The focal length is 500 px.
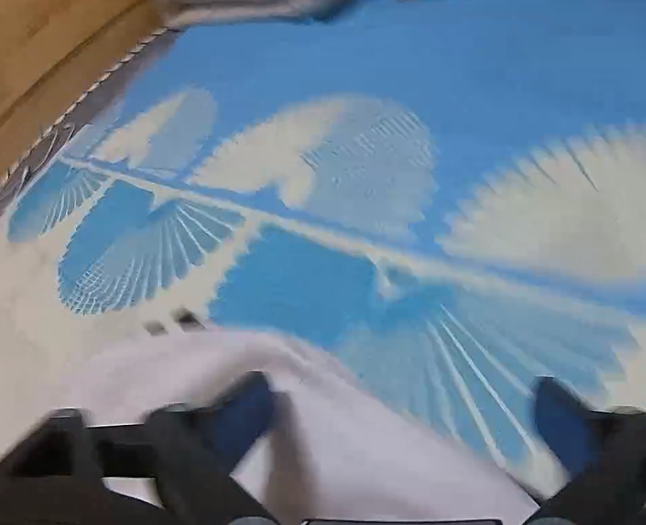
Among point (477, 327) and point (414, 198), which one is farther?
point (414, 198)

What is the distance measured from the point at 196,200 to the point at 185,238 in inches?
2.10

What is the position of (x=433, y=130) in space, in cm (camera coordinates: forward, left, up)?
(40.2, -8.8, 10.8)

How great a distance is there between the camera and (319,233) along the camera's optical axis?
0.374m

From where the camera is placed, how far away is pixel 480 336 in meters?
0.266

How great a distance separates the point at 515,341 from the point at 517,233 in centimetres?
7.8

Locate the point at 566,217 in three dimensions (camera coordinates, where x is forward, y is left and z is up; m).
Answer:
(0.291, -0.149, 0.028)

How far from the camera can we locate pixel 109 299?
44.8 cm

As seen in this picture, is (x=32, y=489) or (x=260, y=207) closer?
(x=32, y=489)

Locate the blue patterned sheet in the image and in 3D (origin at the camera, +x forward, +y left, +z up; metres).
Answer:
(543, 94), at (0.377, -0.177, 0.140)

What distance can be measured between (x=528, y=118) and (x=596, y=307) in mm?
184

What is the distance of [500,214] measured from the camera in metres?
0.317

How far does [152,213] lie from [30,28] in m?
0.720

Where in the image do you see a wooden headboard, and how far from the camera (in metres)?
[1,12], 0.809 metres

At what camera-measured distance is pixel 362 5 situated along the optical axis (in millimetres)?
666

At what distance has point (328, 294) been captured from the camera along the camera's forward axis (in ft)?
1.089

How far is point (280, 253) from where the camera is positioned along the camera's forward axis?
0.379m

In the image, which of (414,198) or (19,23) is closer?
(414,198)

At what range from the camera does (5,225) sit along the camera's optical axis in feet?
2.439
